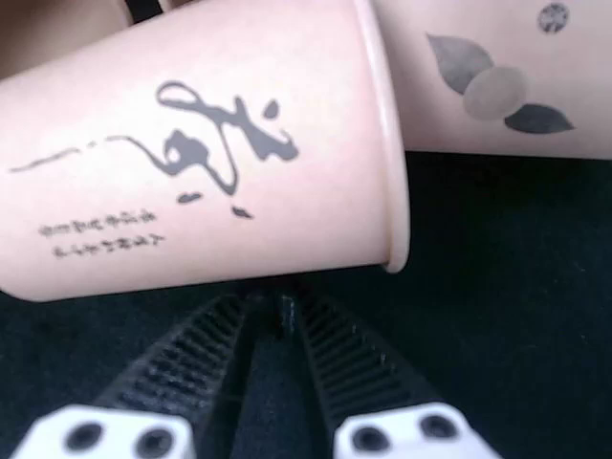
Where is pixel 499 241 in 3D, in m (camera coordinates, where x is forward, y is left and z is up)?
(0.145, -0.066, -0.006)

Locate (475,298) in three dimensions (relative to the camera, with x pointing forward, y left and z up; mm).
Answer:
(143, -57, -25)

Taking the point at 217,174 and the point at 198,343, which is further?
the point at 198,343

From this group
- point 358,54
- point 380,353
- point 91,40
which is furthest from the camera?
point 91,40

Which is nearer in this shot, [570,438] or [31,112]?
[31,112]

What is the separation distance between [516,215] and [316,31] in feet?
0.338

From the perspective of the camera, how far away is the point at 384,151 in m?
0.073

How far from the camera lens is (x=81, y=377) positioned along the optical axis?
13.4 centimetres

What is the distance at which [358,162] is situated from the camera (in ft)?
0.246

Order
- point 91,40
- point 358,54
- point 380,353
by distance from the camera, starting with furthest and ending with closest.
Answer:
point 91,40 > point 380,353 > point 358,54

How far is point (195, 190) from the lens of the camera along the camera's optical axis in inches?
3.12

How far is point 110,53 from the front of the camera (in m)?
0.086

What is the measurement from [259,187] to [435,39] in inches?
2.09

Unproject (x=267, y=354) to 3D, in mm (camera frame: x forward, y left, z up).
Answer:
(138, 11, -42)

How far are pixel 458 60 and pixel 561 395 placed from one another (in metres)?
0.114

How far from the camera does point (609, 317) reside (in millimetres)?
144

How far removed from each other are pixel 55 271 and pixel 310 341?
5.7 centimetres

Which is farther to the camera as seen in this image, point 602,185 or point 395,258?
point 602,185

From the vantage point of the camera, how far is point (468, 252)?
144 mm

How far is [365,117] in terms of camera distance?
0.073 meters

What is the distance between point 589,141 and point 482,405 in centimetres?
8.6

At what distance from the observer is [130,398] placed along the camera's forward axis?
8.2 centimetres

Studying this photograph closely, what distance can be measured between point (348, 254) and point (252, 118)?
3.3cm
